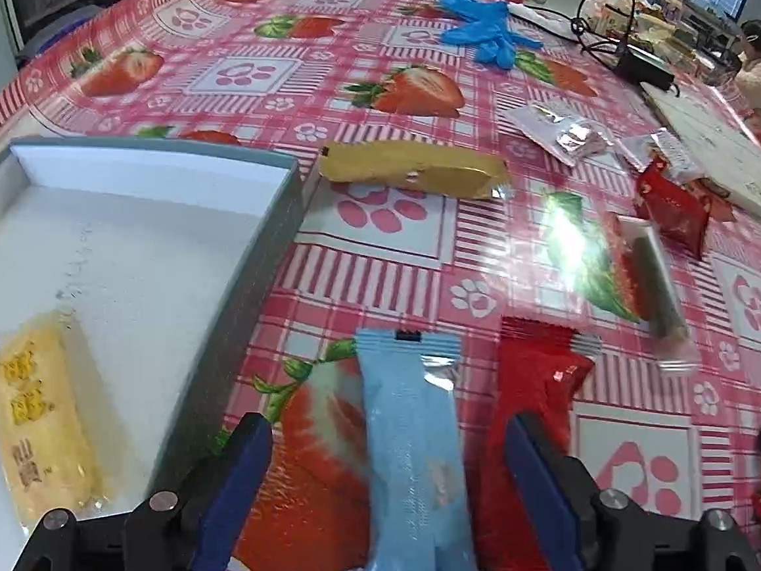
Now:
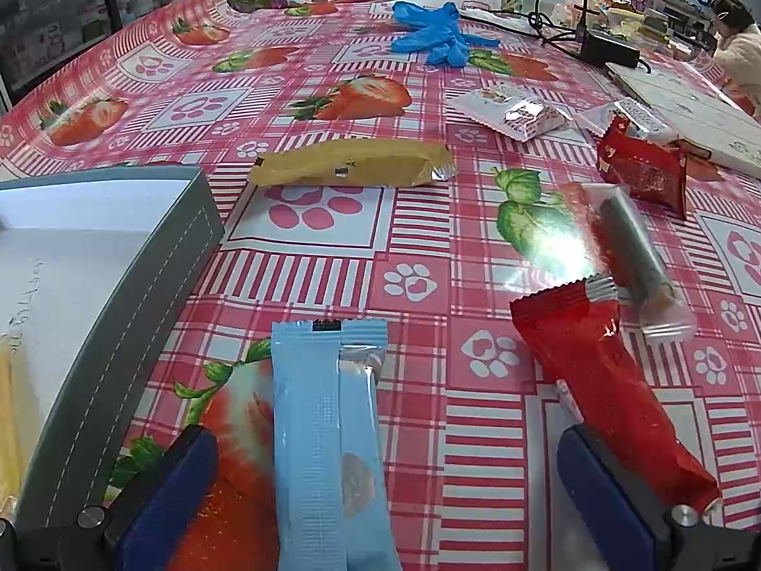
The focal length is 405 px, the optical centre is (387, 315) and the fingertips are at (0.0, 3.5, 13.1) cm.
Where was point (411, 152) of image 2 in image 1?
[476, 167]
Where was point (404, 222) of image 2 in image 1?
[466, 236]
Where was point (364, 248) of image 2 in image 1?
[431, 259]
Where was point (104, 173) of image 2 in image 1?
[165, 145]
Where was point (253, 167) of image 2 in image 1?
[318, 155]
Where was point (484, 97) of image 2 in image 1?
[537, 113]
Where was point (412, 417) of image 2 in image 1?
[475, 423]
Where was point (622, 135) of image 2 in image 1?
[658, 174]
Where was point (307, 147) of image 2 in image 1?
[369, 140]
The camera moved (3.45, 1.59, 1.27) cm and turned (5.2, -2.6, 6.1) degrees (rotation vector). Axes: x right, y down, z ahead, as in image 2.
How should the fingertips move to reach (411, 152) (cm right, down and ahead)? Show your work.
Same point in image 1: (476, 167)
Lens distortion: small
Without the rotation = (476, 167) rotated by (-5.2, 2.6, -6.1) degrees = (478, 197)
Disparity in x = 478 - 411 = 67 px
Pixels from centre = 478 - 387 = 91 px
Depth = (focal length · move right - pixels from centre · move ahead) / disparity = (405 · 3.45 - 91 · 1.27) / 67 = (1397.25 - 115.57) / 67 = 1281.68 / 67 = 19.1 cm
Right of the camera ≈ 1.2 cm
Down from the camera ≈ -8.2 cm
Offset = (right, down, depth) - fingertips = (1.2, -8.2, 19.1) - (0.0, 3.5, 13.1) = (1.2, -11.7, 6.0) cm
Would the fingertips close on that exact spot? no
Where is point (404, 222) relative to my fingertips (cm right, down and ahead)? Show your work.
Same point in image 1: (466, 236)
Lens distortion: small
Without the rotation = (466, 236) rotated by (-5.2, 2.6, -6.1) degrees = (477, 264)
Disparity in x = 477 - 404 = 73 px
Pixels from centre = 477 - 387 = 90 px
Depth = (focal length · move right - pixels from centre · move ahead) / disparity = (405 · 3.45 - 90 · 1.27) / 73 = (1397.25 - 114.3) / 73 = 1282.95 / 73 = 17.6 cm
Right of the camera = (x - centre x) · depth / focal length = (404 - 387) · 17.6 / 405 = 0.7 cm
Down from the camera = (y - centre y) · depth / focal length = (222 - 315) · 17.6 / 405 = -4.0 cm
Offset = (right, down, depth) - fingertips = (0.7, -4.0, 17.6) - (0.0, 3.5, 13.1) = (0.7, -7.5, 4.5) cm
Would the fingertips close on that exact spot? no
